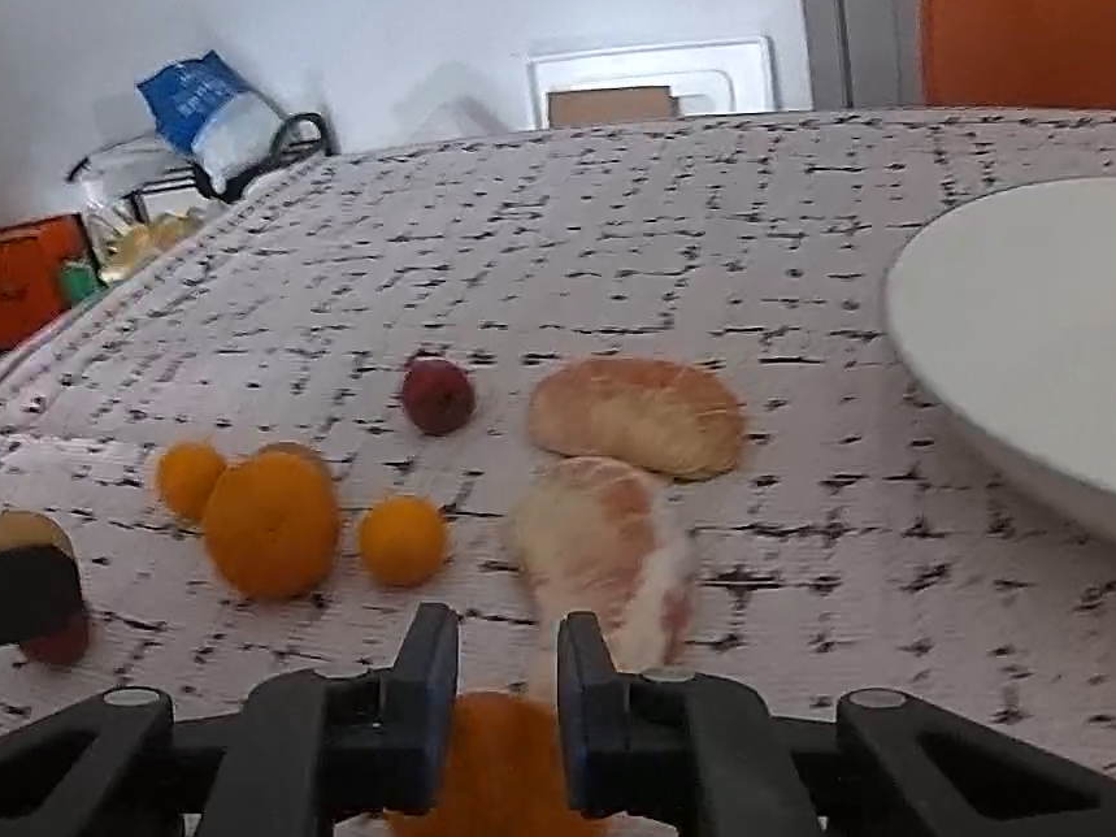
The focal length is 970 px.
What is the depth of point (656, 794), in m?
0.09
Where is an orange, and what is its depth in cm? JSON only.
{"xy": [274, 523], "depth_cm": 25.0}
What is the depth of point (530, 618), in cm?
23.8
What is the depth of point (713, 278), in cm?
36.8
